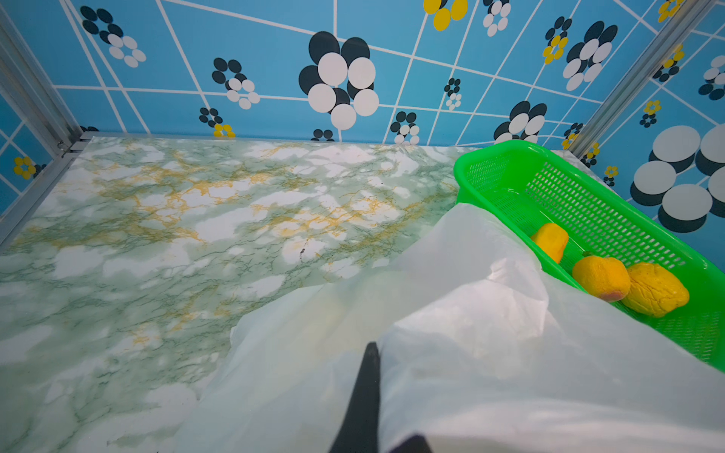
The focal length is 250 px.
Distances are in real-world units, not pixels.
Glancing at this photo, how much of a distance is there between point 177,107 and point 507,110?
28.06 inches

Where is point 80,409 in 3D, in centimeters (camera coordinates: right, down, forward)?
(-25.3, 15.7, 21.6)

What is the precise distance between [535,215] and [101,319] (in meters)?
0.648

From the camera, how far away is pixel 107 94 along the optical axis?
41.8 cm

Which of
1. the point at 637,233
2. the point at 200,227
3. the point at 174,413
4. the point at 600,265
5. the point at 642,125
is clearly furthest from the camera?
the point at 642,125

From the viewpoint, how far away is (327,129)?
1.817 feet

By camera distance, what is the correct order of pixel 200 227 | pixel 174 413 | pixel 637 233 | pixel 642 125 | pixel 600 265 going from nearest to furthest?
pixel 174 413, pixel 200 227, pixel 600 265, pixel 637 233, pixel 642 125

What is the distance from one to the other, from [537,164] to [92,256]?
69.4 centimetres

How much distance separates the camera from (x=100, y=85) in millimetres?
408

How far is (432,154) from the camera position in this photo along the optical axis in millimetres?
589

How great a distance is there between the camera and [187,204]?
1.206 feet

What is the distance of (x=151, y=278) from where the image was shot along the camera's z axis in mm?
293

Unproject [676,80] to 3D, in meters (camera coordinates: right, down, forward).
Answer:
(0.687, -0.277, 0.580)

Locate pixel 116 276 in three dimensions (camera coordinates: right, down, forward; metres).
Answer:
(-0.298, 0.071, 0.287)

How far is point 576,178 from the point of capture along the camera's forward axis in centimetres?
46.3

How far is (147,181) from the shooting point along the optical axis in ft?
1.246

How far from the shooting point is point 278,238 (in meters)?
0.362

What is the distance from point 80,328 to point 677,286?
0.733 metres

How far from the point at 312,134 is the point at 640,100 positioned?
818mm

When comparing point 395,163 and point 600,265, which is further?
point 395,163

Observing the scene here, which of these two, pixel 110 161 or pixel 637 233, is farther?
pixel 637 233

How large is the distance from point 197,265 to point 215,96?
305 mm

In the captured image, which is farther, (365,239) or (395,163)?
(395,163)
